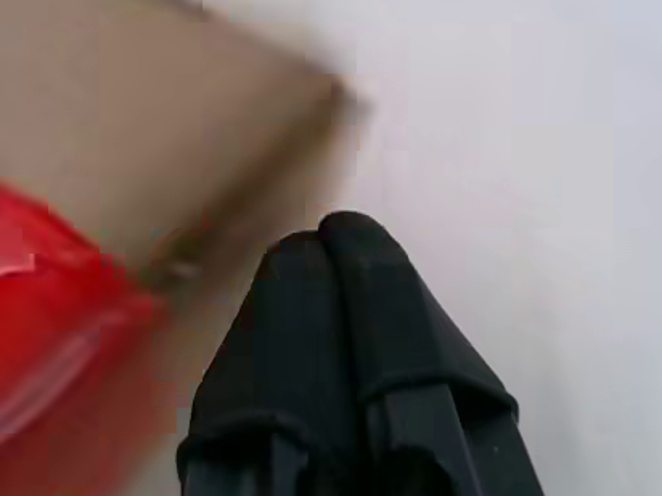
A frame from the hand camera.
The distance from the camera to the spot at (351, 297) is 3 inches.
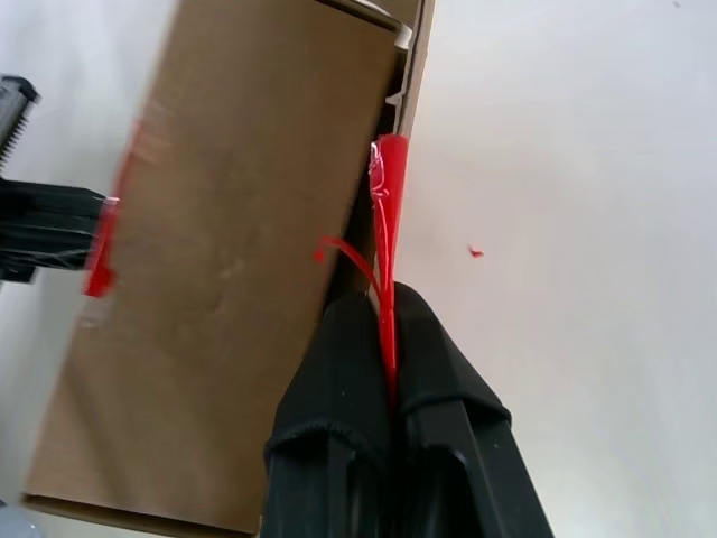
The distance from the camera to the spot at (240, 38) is 4 inches.
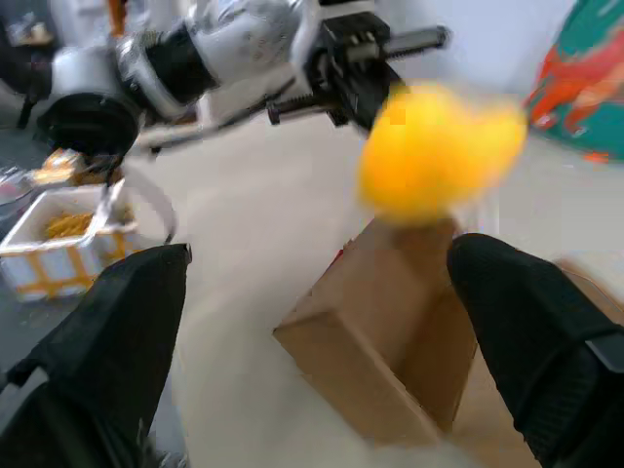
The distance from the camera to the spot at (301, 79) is 9 inches.
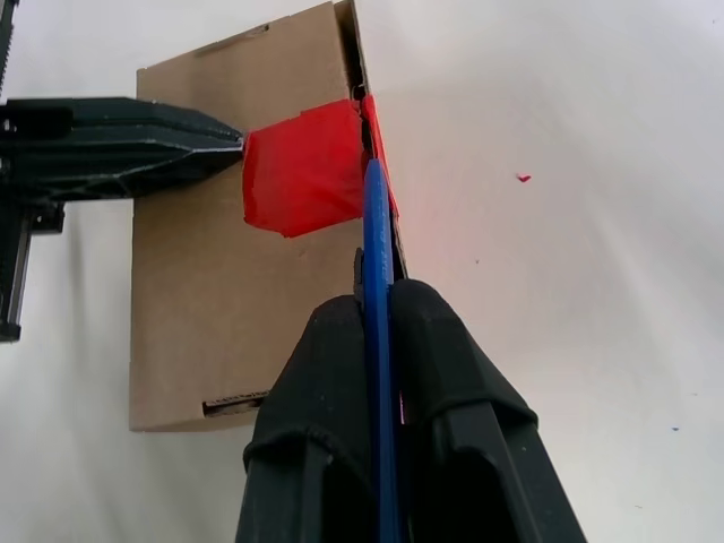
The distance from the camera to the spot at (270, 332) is 5 inches.
